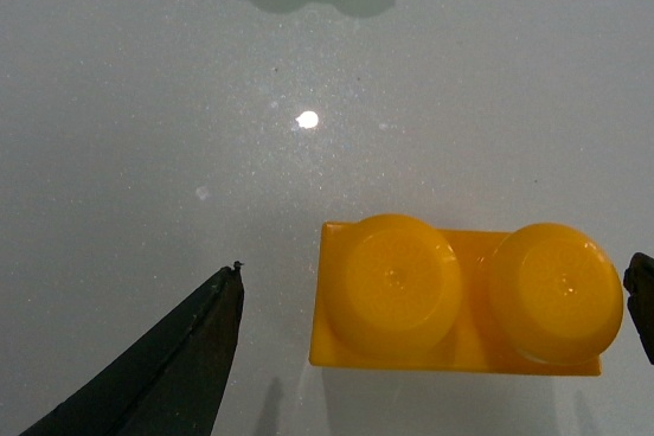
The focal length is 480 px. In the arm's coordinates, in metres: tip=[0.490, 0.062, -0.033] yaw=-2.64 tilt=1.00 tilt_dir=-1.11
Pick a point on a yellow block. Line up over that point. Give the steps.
Yellow block: at (461, 308)
Spot straight below the gripper: (421, 259)
Error right in the image ≈ 0.008 m
Error up in the image ≈ -0.011 m
Image right, in the arm's axes = (cos(yaw), sin(yaw)) = (cos(-2.64), sin(-2.64)) = (-0.877, -0.481)
Image up, in the arm's axes = (-sin(yaw), cos(yaw)) = (0.481, -0.877)
Move = error right × image right + error up × image up = 0.008 × (-0.877, -0.481) + (-0.011) × (0.481, -0.877) = (-0.012, 0.006) m
New position = tip + move = (0.490, 0.062) + (-0.012, 0.006) = (0.478, 0.068) m
Distance to move = √((-0.012)² + 0.006²) = 0.013 m
Lined up to begin with (within 0.02 m)? 0.013 < 0.02, so yes
